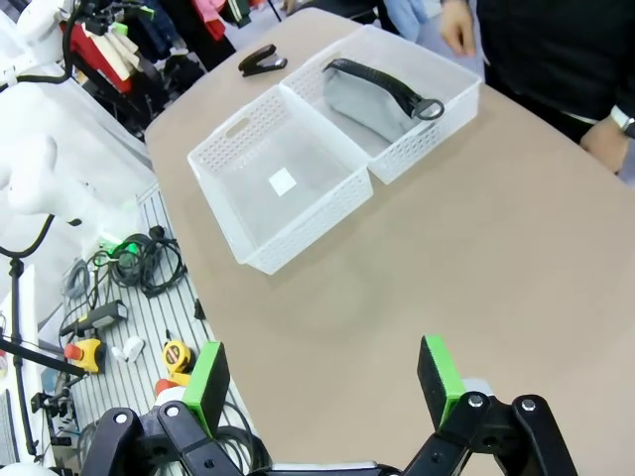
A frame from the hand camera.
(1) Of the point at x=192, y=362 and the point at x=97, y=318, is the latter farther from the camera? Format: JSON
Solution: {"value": true}
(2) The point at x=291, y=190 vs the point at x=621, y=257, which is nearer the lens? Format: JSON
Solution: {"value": "point at x=621, y=257"}
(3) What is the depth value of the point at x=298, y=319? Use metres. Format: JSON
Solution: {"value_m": 0.47}
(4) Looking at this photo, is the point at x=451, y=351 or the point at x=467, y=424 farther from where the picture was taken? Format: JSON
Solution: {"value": "point at x=451, y=351"}
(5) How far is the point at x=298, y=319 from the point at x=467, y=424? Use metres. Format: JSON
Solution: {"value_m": 0.40}
